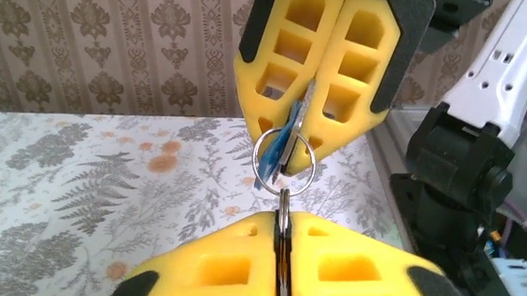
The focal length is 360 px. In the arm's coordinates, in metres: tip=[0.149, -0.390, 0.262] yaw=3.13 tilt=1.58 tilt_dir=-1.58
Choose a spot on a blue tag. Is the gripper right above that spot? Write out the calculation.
Blue tag: pixel (269, 161)
Where the gripper would land: below the picture
Offset right in the picture ~ -0.004 m
Offset up in the picture ~ 0.022 m
Picture right, in the arm's axes = (cos(yaw), sin(yaw)) = (cos(3.13), sin(3.13)) = (-1.000, 0.012)
Picture up, in the arm's axes = (-sin(yaw), cos(yaw)) = (-0.012, -1.000)
Move = offset right * picture right + offset up * picture up = -0.004 * (-1.000, 0.012) + 0.022 * (-0.012, -1.000) = (0.004, -0.022) m
Target = tip + move = (0.149, -0.390) + (0.004, -0.022) = (0.153, -0.412) m
Length of the move = sqrt(0.004**2 + (-0.022)**2) = 0.022 m
Lined up (within 0.02 m)? 0.022 >= 0.02, so no
